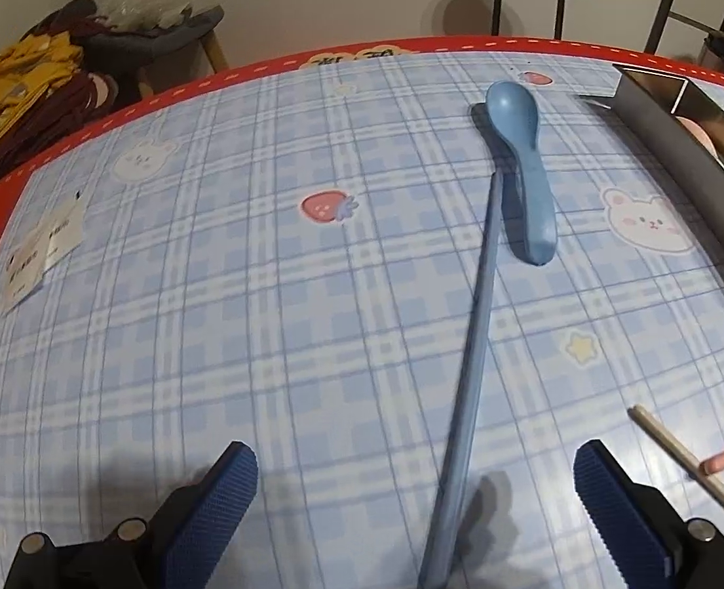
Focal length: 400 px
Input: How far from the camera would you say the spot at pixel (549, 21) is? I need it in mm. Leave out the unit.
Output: 925
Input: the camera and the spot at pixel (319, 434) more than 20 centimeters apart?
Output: No
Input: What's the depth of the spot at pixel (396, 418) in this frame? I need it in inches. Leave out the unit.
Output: 5.9
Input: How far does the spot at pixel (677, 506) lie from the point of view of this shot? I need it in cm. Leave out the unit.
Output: 11.2
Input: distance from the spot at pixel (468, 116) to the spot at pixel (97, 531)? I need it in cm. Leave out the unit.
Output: 32.3
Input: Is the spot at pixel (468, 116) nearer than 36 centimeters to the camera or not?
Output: Yes
